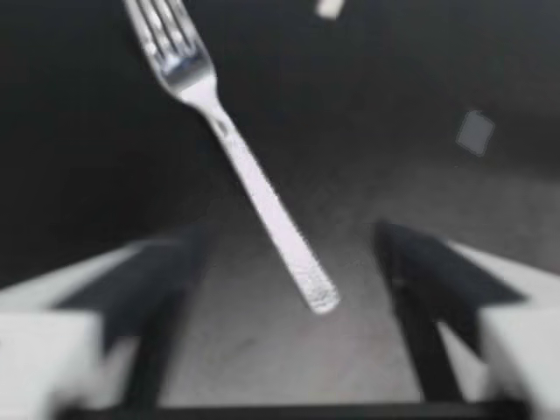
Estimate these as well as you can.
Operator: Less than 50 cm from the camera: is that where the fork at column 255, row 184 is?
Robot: yep
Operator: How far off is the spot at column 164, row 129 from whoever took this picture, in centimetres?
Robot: 25.4 cm
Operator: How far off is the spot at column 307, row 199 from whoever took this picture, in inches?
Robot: 10.9 in
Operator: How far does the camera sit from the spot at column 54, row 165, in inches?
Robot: 9.4 in
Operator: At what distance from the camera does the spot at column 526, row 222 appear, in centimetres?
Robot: 31.7 cm
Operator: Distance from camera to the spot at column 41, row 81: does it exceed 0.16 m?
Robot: yep
